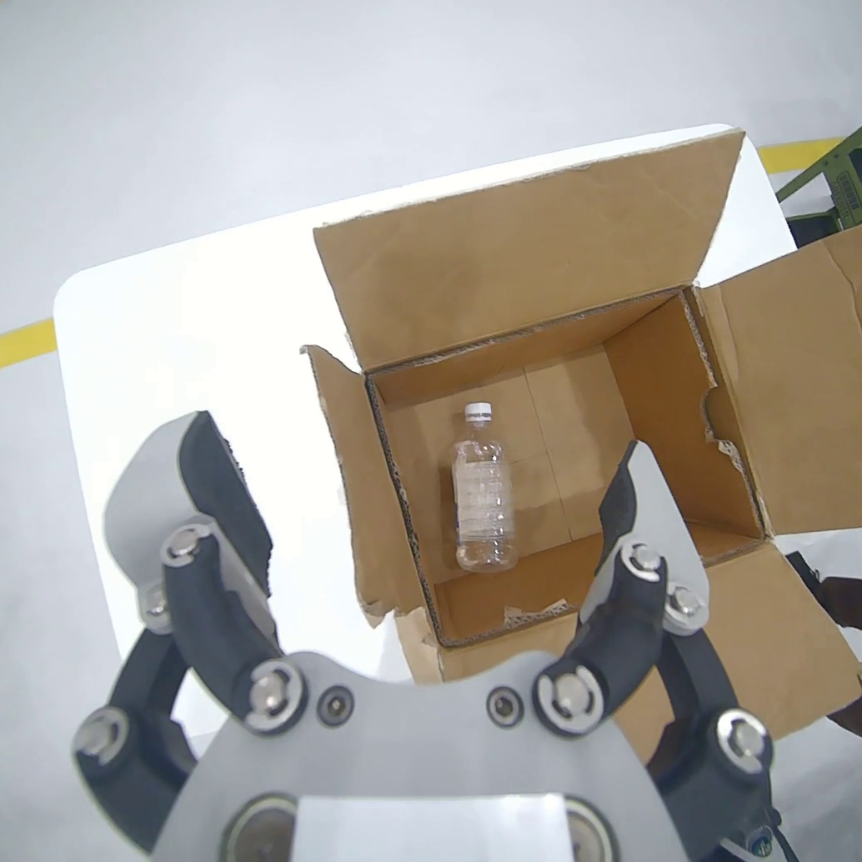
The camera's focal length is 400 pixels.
**Question:** If I'm looking through this camera, how far away is the bottle? Round it. Use a full sentence.
**Answer:** From where the picture was taken, the bottle is about 43 centimetres away.

**Question:** If I'm looking through this camera, how far away is the white cap? Round it. Use a full sentence.
**Answer:** From where the picture was taken, the white cap is about 45 centimetres away.

**Question:** If I'm looking through this camera, how far away is the box at (548, 298)? Round it. Use a full sentence.
**Answer:** From where the picture was taken, the box at (548, 298) is about 32 centimetres away.

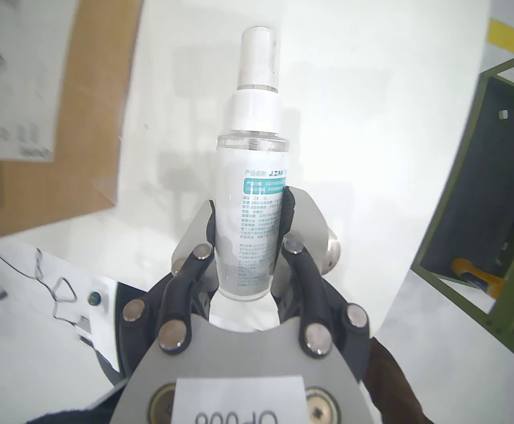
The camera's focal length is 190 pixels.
**Question:** If I'm looking through this camera, how far away is the small spray bottle? Round it. Use a full sentence.
**Answer:** From where the picture was taken, the small spray bottle is about 9 centimetres away.

